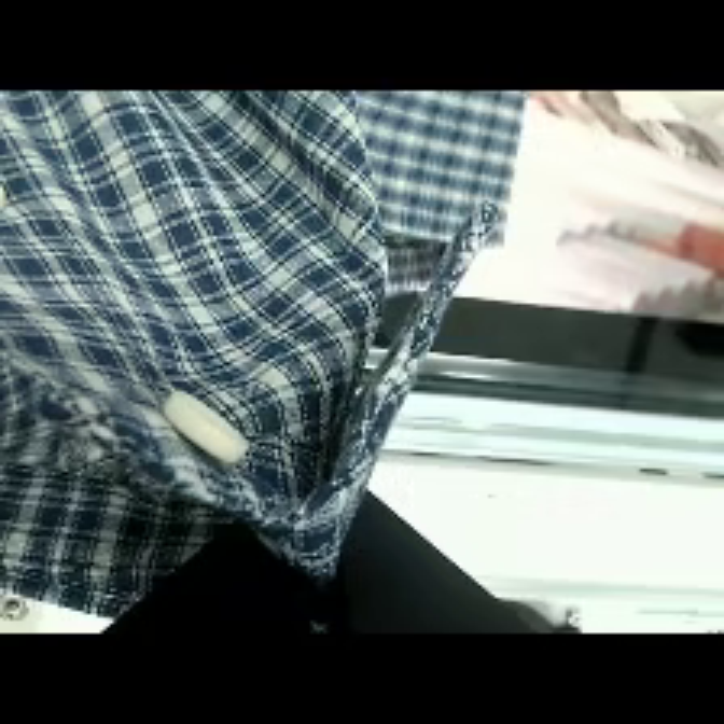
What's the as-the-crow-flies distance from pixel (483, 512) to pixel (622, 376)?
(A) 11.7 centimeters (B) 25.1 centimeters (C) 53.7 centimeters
A

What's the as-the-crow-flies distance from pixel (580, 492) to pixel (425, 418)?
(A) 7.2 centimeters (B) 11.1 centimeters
B

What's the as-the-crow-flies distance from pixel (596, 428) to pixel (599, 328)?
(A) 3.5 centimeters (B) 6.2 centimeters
B

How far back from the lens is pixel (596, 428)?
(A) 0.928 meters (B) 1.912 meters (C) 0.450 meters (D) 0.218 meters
C

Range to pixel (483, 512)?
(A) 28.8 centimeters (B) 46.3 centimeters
B

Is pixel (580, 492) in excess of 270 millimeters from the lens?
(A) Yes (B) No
A

